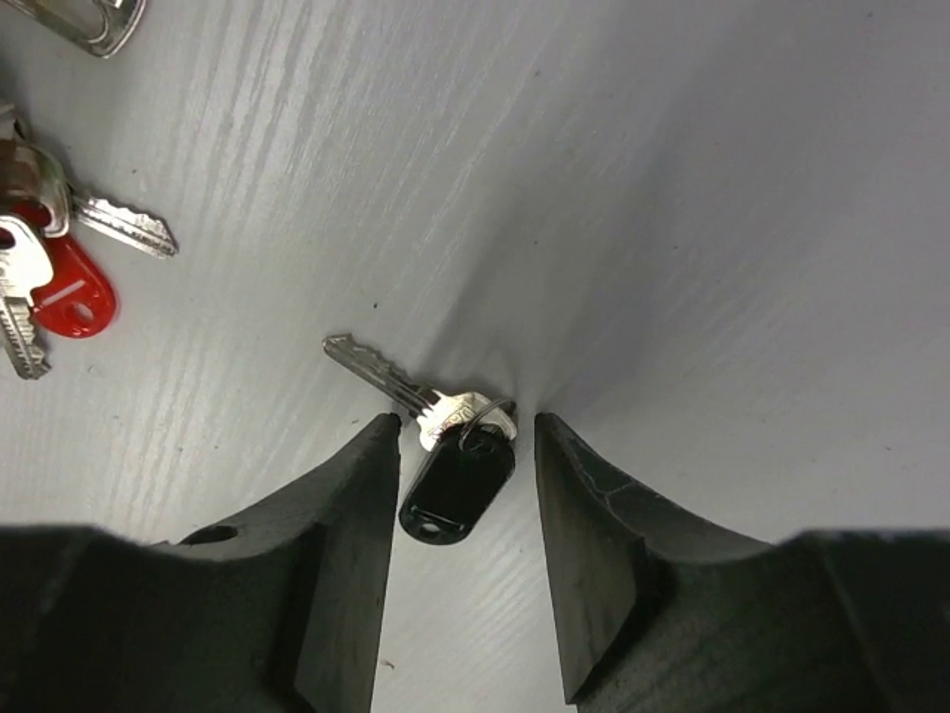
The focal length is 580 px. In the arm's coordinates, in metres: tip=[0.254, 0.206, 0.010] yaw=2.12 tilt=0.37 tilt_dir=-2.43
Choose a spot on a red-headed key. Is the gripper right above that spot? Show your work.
Red-headed key: at (67, 291)
Where the gripper would land: (467, 424)
Offset right in the picture ~ -0.094 m
Offset up in the picture ~ 0.035 m
Picture right, in the arm's axes = (cos(yaw), sin(yaw)) = (cos(2.12), sin(2.12)) = (-0.522, 0.853)
Picture up, in the arm's axes = (-sin(yaw), cos(yaw)) = (-0.853, -0.522)
Move = offset right * picture right + offset up * picture up = -0.094 * (-0.522, 0.853) + 0.035 * (-0.853, -0.522) = (0.019, -0.098) m
New position = tip + move = (0.254, 0.206) + (0.019, -0.098) = (0.273, 0.108) m
Distance to move = sqrt(0.019**2 + (-0.098)**2) = 0.100 m
Lined up (within 0.02 m)? 0.100 >= 0.02, so no
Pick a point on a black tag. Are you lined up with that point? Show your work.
Black tag: at (453, 483)
Where the gripper would land: (467, 424)
Offset right in the picture ~ -0.004 m
Offset up in the picture ~ -0.014 m
Picture right, in the arm's axes = (cos(yaw), sin(yaw)) = (cos(2.12), sin(2.12)) = (-0.522, 0.853)
Picture up, in the arm's axes = (-sin(yaw), cos(yaw)) = (-0.853, -0.522)
Move = offset right * picture right + offset up * picture up = -0.004 * (-0.522, 0.853) + (-0.014) * (-0.853, -0.522) = (0.014, 0.004) m
New position = tip + move = (0.254, 0.206) + (0.014, 0.004) = (0.268, 0.210) m
Distance to move = sqrt(0.014**2 + 0.004**2) = 0.015 m
Lined up (within 0.02 m)? 0.015 < 0.02, so yes
